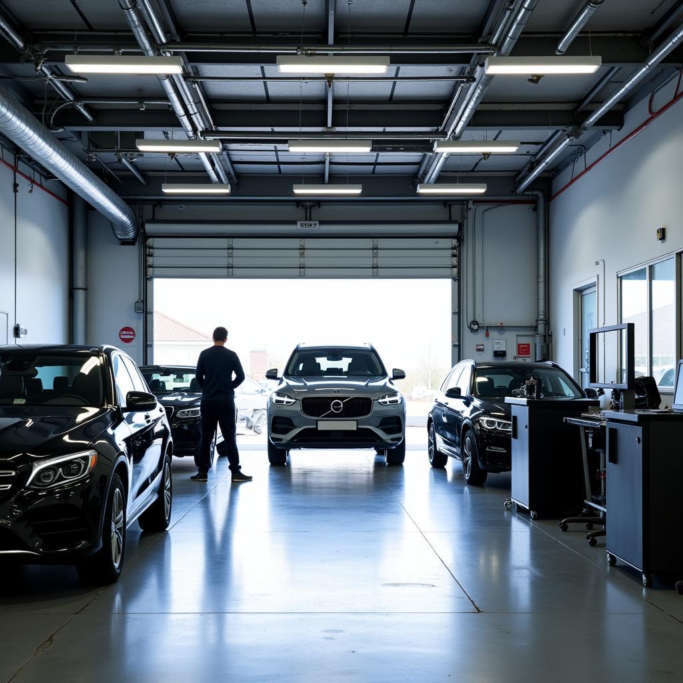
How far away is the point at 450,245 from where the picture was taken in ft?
62.9

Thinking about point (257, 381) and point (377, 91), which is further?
point (257, 381)

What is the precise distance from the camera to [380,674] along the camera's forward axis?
3.50 meters

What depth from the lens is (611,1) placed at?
33.3 feet

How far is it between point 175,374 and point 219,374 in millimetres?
3025

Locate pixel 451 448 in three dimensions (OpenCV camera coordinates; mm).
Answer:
(1463, 1419, 10789)

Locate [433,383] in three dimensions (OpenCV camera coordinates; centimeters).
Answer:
(237, 107, 2092)

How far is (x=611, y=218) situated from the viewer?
46.7 feet

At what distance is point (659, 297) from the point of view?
477 inches

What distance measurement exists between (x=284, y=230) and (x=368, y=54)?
327 inches

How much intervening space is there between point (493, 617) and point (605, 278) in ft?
37.0

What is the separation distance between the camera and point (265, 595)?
4.82m

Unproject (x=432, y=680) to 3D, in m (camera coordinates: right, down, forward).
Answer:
(0.39, 1.43, 3.44)

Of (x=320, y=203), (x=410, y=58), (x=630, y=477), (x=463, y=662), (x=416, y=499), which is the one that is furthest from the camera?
(x=320, y=203)

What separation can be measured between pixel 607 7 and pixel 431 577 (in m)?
8.08

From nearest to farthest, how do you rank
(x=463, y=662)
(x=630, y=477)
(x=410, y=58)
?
(x=463, y=662) → (x=630, y=477) → (x=410, y=58)

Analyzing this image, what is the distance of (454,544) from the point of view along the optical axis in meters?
6.38

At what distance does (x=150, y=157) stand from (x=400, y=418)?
29.9 ft

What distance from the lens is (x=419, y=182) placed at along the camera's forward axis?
726 inches

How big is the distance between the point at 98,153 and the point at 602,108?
929cm

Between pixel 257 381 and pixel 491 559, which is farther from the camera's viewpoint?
pixel 257 381

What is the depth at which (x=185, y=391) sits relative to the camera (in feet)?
40.1

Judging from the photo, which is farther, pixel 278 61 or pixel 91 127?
pixel 91 127
